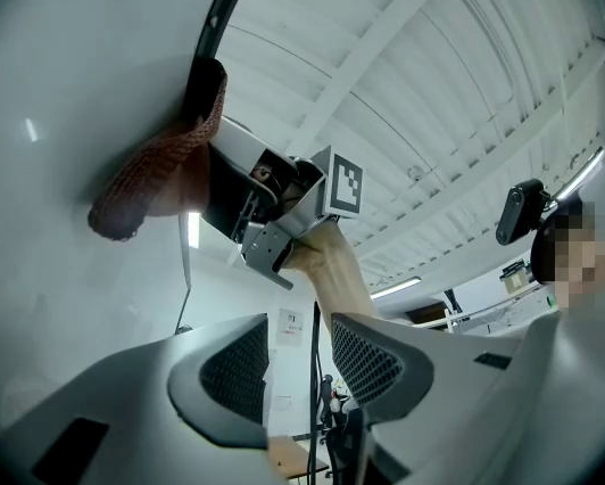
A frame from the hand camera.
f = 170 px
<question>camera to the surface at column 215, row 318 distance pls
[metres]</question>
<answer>about 2.294m</answer>
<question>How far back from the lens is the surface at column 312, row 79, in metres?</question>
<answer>about 0.797m</answer>
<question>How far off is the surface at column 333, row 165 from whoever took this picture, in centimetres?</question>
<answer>about 15.8cm</answer>
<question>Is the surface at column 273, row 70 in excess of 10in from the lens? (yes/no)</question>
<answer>yes</answer>
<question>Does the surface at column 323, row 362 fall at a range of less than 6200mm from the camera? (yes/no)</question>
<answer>yes</answer>
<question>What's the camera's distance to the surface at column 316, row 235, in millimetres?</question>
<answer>about 194mm</answer>
